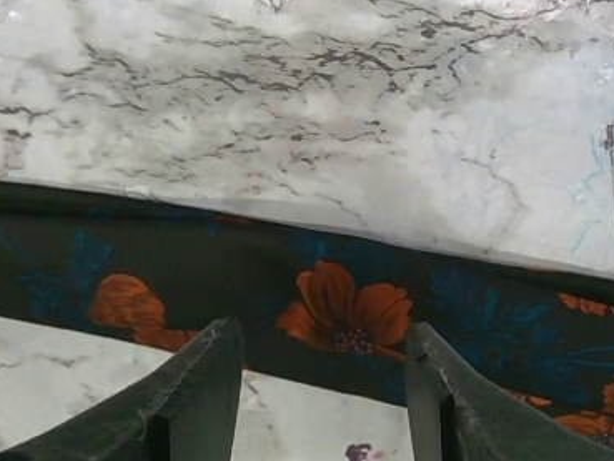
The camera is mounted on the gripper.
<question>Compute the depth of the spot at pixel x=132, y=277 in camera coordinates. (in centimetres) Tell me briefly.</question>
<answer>Maybe 19.5 cm.</answer>
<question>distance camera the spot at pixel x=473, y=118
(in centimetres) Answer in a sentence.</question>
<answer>The depth is 17.6 cm.</answer>
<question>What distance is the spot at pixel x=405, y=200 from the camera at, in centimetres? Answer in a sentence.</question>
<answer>It's roughly 18.4 cm from the lens.</answer>
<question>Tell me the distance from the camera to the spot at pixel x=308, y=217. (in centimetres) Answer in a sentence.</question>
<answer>That's 18.8 cm.</answer>
